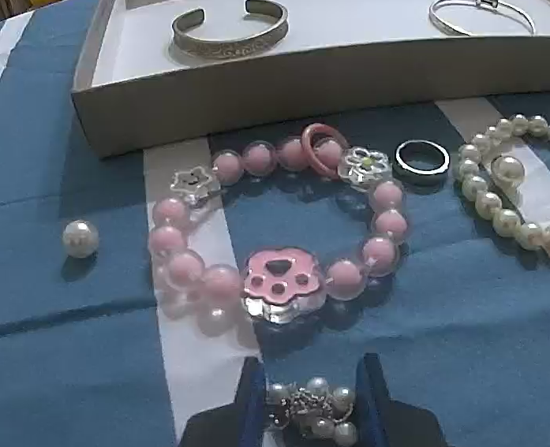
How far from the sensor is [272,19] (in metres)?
0.278

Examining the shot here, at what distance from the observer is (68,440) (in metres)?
0.119

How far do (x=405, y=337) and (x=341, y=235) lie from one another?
0.142 feet

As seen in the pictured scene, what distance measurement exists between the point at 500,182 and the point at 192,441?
142mm

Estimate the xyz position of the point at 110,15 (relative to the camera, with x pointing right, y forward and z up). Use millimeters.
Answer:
(-103, 271, 130)

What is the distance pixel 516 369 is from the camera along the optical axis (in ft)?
0.403

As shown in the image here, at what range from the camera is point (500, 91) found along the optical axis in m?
0.211

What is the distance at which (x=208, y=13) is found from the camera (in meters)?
0.297

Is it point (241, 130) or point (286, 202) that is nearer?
point (286, 202)

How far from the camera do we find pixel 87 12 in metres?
0.336

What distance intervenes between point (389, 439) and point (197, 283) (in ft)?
0.261

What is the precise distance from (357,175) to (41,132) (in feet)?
0.527

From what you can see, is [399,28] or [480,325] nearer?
[480,325]

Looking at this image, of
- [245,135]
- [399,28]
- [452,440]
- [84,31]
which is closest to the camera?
[452,440]

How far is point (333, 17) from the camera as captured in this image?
0.279 metres

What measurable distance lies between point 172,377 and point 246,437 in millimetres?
48

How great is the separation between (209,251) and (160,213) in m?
0.022

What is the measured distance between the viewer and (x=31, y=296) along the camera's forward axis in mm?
155

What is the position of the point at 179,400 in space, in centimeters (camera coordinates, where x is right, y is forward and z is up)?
(-2.7, 12.6, -4.8)

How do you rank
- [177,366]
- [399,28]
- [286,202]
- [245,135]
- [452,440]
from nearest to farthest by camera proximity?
[452,440] < [177,366] < [286,202] < [245,135] < [399,28]

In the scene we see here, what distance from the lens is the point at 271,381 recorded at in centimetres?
12.8

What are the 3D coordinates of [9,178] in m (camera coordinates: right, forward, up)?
(-0.123, 0.201, 0.022)

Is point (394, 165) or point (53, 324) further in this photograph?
point (394, 165)
